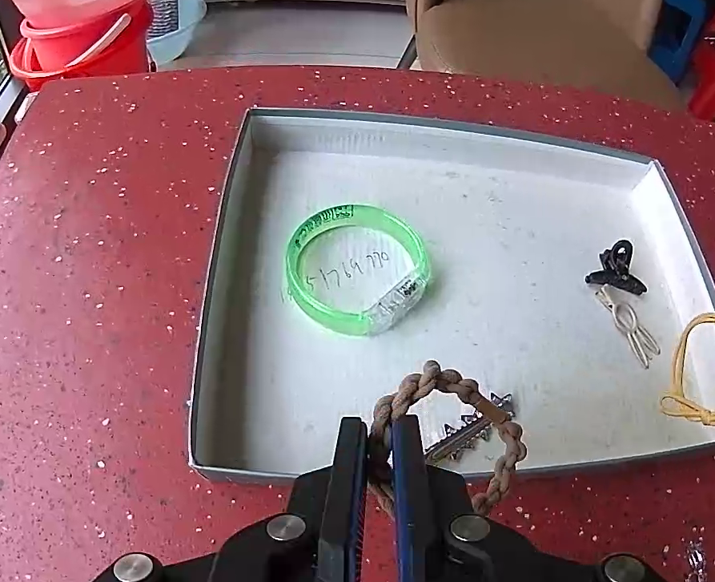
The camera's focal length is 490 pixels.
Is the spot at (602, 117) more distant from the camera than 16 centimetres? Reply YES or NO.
YES

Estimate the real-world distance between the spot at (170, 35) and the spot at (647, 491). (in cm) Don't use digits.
one hundred forty-five centimetres

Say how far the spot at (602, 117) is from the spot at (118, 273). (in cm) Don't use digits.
forty-one centimetres

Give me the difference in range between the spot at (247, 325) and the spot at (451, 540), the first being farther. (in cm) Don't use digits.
seventeen centimetres

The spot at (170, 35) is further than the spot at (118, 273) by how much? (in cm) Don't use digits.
ninety-three centimetres

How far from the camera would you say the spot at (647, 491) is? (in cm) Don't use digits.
twenty-two centimetres

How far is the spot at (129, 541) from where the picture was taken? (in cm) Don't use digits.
nineteen centimetres

